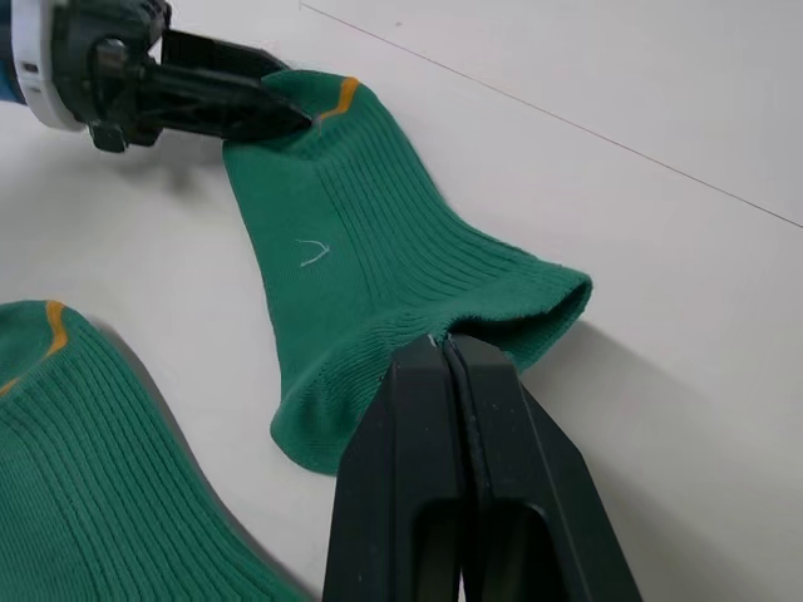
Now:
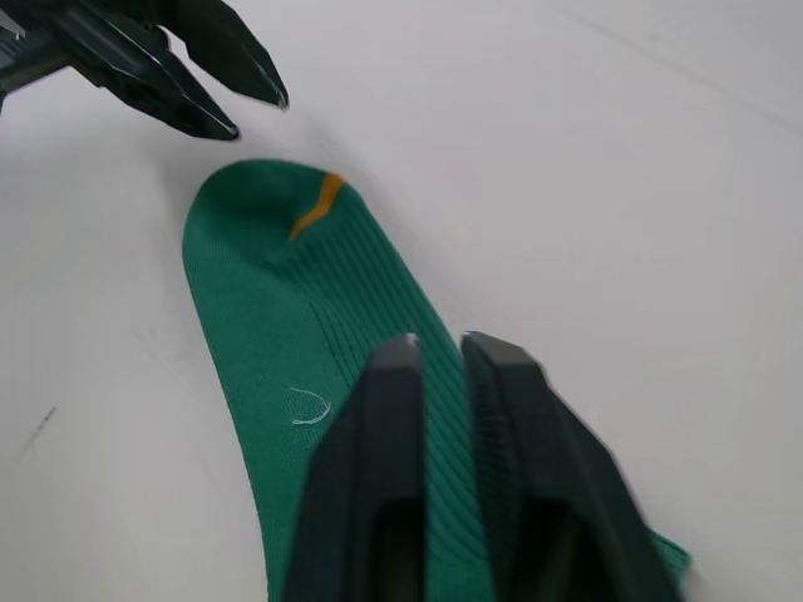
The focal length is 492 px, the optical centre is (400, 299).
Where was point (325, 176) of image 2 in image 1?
moved
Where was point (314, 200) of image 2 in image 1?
moved
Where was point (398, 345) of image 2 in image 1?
on the gripper
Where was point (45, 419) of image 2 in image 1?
out of view
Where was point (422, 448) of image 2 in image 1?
on the gripper
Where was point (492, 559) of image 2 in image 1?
on the gripper
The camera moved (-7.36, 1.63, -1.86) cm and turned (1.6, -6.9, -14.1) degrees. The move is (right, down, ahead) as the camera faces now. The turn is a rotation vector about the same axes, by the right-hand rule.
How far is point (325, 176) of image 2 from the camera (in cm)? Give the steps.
Same point in image 1: it moved, so can't triangulate
Depth: about 22.4 cm
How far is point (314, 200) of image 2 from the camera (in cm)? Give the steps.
Same point in image 1: it moved, so can't triangulate
Depth: about 21.2 cm
